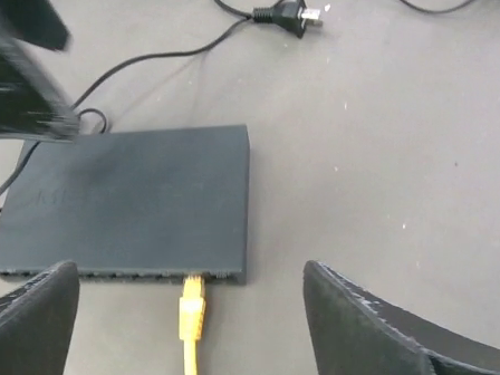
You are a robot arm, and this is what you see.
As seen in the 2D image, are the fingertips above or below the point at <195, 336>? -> The fingertips appear above the point at <195, 336> in the 2D image.
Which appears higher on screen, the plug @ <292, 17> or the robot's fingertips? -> The plug @ <292, 17> is higher in the 2D image.
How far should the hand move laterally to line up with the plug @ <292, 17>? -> Looks like 0.072 meters to the right.
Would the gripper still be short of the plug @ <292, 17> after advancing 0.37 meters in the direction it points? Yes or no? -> no
